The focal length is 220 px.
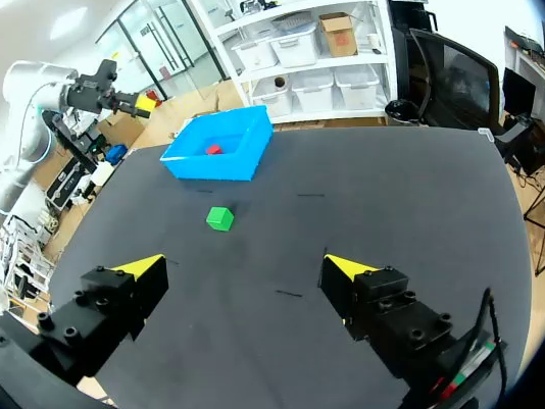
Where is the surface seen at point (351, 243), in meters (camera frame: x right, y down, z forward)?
(0.108, 0.054, 0.278)

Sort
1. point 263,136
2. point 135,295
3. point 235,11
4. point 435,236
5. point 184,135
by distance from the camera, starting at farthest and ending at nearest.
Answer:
point 235,11 → point 184,135 → point 263,136 → point 435,236 → point 135,295

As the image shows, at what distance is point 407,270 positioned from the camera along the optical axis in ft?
0.740

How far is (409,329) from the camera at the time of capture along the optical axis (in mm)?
48

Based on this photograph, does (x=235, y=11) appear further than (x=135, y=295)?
Yes

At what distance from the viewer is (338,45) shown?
3.270 feet

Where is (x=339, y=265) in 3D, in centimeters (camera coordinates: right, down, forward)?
(3.3, 3.0, 9.9)

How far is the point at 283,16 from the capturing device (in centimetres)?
107.8

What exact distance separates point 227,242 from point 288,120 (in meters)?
1.466

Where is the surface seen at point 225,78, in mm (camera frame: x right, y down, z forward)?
(-780, -2144, 3154)

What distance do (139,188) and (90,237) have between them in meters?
0.237

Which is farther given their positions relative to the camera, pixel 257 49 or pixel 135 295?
pixel 257 49

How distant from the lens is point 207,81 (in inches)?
124.44

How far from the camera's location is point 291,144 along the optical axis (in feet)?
1.446

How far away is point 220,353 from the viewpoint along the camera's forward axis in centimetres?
23.4

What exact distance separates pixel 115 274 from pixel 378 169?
14.51 inches

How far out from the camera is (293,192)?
1.193ft

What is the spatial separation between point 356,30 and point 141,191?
1545 mm

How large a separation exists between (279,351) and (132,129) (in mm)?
3683

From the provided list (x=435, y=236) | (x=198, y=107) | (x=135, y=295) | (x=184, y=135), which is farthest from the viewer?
(x=198, y=107)

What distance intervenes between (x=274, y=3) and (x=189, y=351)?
1.828m

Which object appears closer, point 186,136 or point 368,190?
point 368,190

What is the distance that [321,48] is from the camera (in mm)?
1169
